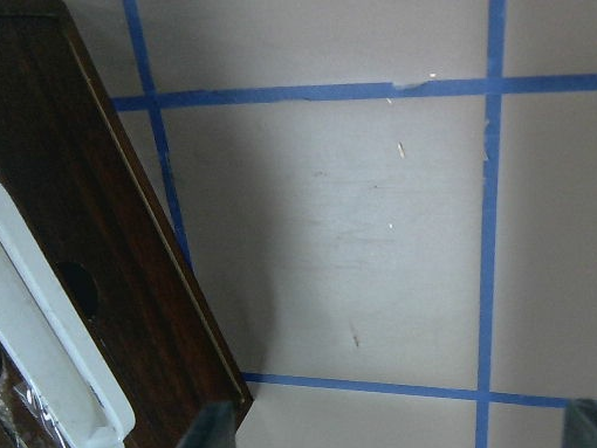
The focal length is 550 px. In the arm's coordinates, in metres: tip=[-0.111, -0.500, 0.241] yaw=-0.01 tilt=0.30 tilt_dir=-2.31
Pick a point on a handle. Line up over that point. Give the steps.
Handle: at (45, 340)
Where the gripper would land: (453, 191)
Gap right in the image ≈ -0.197 m
Gap up in the image ≈ -0.043 m
Image right, in the arm's axes = (cos(yaw), sin(yaw)) = (cos(-0.01), sin(-0.01)) = (1.000, -0.010)
Image up, in the arm's axes = (-sin(yaw), cos(yaw)) = (0.010, 1.000)
Move = gap right * image right + gap up * image up = -0.197 * (1.000, -0.010) + (-0.043) * (0.010, 1.000) = (-0.197, -0.041) m
New position = tip + move = (-0.111, -0.500) + (-0.197, -0.041) = (-0.308, -0.541) m
Distance to move = sqrt((-0.197)^2 + (-0.041)^2) = 0.201 m
Lined up to begin with (within 0.02 m)? 0.201 >= 0.02, so no
